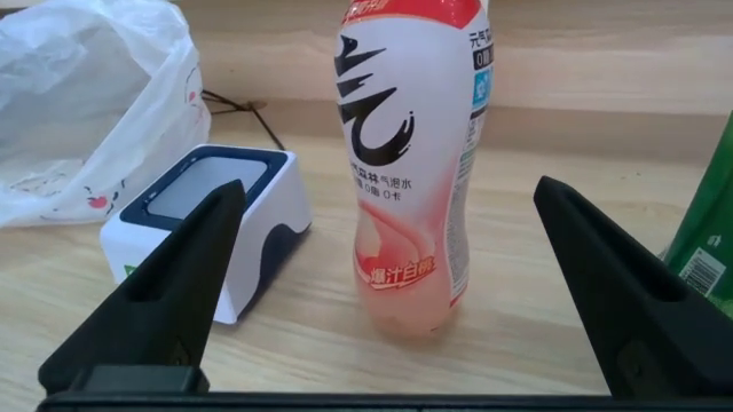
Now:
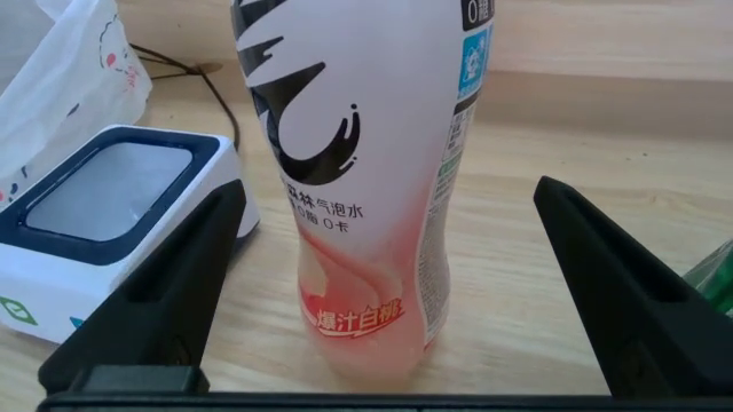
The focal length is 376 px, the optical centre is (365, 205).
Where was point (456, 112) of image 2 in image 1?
[471, 118]
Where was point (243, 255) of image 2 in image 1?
[298, 249]
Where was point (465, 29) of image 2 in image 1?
[475, 68]
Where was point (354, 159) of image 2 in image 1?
[409, 146]
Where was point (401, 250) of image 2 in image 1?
[435, 214]
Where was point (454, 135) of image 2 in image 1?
[470, 133]
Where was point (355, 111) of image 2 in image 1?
[412, 115]
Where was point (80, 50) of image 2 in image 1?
[173, 89]
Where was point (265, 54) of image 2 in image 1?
[359, 83]
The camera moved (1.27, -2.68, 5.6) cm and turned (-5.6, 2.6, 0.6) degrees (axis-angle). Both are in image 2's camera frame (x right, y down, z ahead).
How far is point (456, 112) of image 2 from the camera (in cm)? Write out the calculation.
Same point in image 1: (471, 118)
Lens distortion: small
Without the rotation = (471, 118) rotated by (5.6, -2.6, -0.6) degrees = (454, 78)
Shift in y = 78 - 112 = -34 px
Pixels from centre = 78 - 205 = -127 px
Depth = (focal length · move down - pixels from centre · move ahead) / shift = (376 · (-2.68) - (-127) · 5.6) / (-34) = (-1007.68 - (-711.2)) / (-34) = -296.48 / (-34) = 8.7 cm
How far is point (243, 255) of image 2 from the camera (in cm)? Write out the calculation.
Same point in image 1: (298, 249)
Lens distortion: small
Without the rotation = (298, 249) rotated by (5.6, -2.6, -0.6) degrees = (281, 213)
Shift in y = 213 - 255 = -42 px
Pixels from centre = 213 - 205 = 8 px
Depth = (focal length · move down - pixels from centre · move ahead) / shift = (376 · (-2.68) - 8 · 5.6) / (-42) = (-1007.68 - 44.8) / (-42) = -1052.48 / (-42) = 25.1 cm
